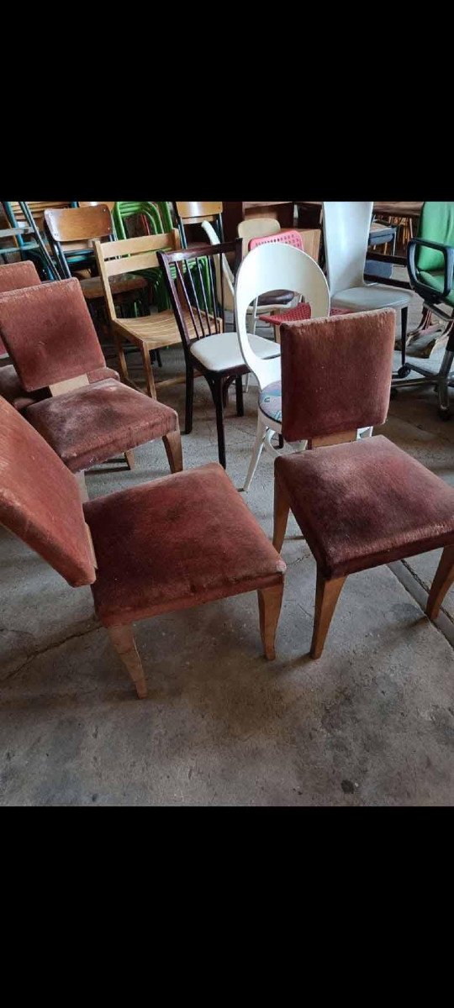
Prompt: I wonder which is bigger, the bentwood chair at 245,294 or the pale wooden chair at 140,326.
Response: The bentwood chair.

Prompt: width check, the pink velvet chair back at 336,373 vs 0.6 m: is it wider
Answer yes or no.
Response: No.

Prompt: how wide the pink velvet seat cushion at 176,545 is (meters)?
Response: 0.43 m.

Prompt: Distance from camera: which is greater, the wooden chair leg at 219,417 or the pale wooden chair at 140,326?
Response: The pale wooden chair.

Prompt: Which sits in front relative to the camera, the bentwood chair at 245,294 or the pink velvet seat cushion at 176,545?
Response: The pink velvet seat cushion.

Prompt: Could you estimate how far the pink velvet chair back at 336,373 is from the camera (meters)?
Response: 1.62 m.

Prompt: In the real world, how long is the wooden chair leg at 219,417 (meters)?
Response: 0.37 m.

